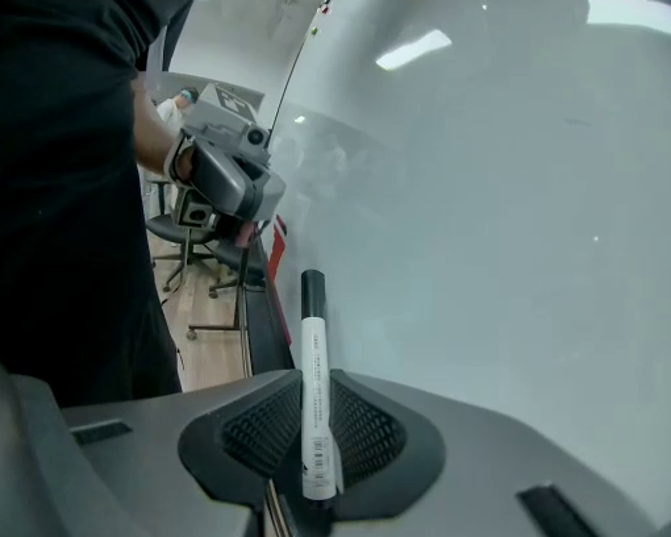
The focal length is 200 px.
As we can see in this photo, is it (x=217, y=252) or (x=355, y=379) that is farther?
(x=217, y=252)

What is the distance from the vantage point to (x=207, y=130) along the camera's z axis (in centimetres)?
15.1

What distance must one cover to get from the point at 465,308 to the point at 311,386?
0.089 metres

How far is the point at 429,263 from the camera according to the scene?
0.325 ft

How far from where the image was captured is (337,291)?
165mm

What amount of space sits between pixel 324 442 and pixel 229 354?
1.590 metres

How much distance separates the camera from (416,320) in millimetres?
100

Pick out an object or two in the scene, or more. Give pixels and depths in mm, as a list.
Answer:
- whiteboard marker (313, 374): 106 mm

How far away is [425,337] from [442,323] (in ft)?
0.040

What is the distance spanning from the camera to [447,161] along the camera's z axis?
0.306ft

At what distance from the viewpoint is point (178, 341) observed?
4.167 ft

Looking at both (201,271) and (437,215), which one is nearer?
(437,215)

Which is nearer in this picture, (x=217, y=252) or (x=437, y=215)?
(x=437, y=215)

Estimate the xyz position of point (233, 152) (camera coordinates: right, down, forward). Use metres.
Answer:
(-0.098, -0.116, 0.167)

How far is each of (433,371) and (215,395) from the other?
0.099m

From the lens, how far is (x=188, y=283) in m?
1.756

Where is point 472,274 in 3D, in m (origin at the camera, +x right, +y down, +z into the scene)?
(0.060, 0.002, 0.080)

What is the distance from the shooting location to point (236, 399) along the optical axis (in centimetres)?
6.3
